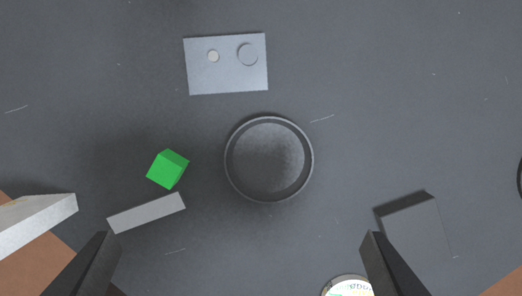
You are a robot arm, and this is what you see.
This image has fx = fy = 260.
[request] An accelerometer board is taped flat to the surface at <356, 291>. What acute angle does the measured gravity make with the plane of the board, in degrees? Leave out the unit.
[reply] 90
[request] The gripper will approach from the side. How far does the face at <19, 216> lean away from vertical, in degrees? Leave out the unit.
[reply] 0
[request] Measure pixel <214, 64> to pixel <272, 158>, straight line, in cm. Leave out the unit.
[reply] 9.5
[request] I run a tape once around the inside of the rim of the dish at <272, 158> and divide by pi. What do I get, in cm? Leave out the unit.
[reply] 7.6
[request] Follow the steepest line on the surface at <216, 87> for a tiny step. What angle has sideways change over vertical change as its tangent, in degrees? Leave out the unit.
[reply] 90
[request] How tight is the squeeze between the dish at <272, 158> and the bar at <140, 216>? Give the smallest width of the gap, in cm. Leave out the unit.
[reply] 5.1
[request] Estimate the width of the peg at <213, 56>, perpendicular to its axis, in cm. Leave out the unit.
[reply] 0.8
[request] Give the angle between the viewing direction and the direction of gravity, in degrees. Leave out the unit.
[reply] 12
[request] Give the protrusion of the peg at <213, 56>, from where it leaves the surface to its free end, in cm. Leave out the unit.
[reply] 0.7
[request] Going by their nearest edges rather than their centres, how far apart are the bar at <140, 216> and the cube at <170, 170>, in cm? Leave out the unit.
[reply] 0.8
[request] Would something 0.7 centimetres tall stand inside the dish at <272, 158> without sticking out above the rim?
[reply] Yes.
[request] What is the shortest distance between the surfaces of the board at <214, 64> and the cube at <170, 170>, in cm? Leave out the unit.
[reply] 5.5
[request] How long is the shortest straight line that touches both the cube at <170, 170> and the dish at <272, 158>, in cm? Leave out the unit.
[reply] 3.4
